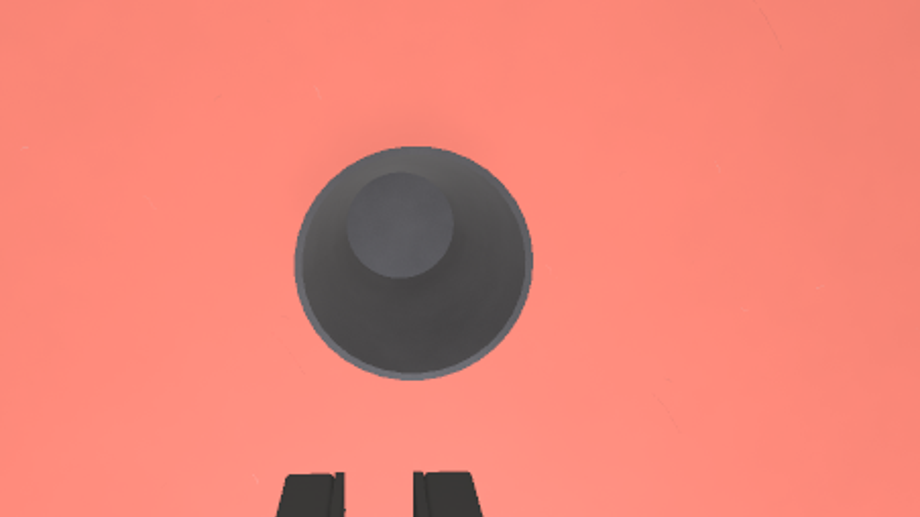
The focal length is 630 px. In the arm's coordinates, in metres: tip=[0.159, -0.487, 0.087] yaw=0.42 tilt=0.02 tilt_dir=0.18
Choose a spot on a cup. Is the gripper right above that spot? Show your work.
Cup: pixel (414, 263)
Spot straight below the gripper: (372, 304)
Gap right in the picture ≈ 0.023 m
Gap up in the picture ≈ 0.010 m
Picture right, in the arm's axes = (cos(yaw), sin(yaw)) = (cos(0.42), sin(0.42)) = (0.913, 0.408)
Picture up, in the arm's axes = (-sin(yaw), cos(yaw)) = (-0.408, 0.913)
Move = gap right × picture right + gap up × picture up = 0.023 × (0.913, 0.408) + 0.010 × (-0.408, 0.913) = (0.017, 0.019) m
Goal = tip + move = (0.159, -0.487) + (0.017, 0.019) = (0.176, -0.468) m
Distance to move = √(0.017² + 0.019²) = 0.025 m
Lined up (within 0.02 m)? 0.025 ≥ 0.02, so no
